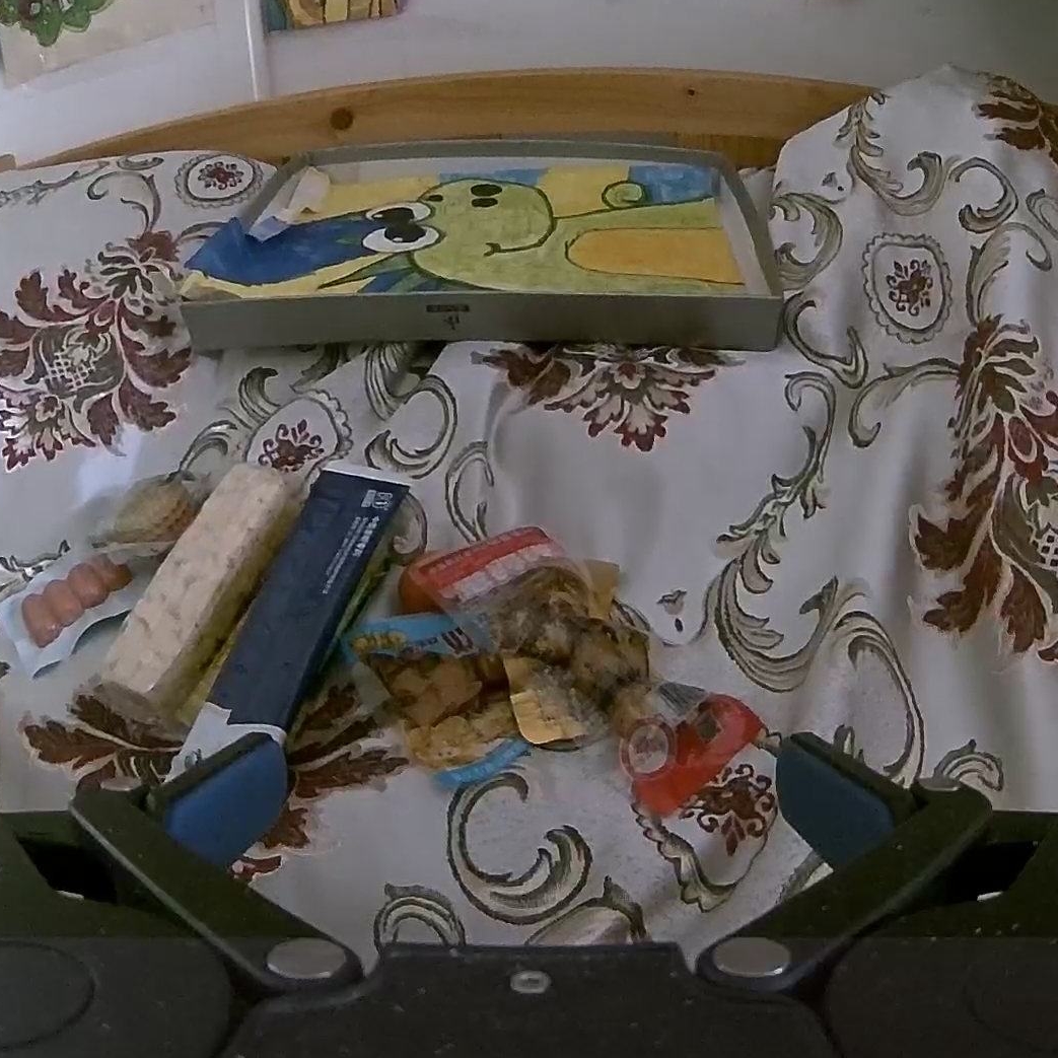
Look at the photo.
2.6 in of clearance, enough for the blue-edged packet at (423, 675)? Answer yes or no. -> Yes
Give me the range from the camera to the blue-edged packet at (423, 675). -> 11.6 in
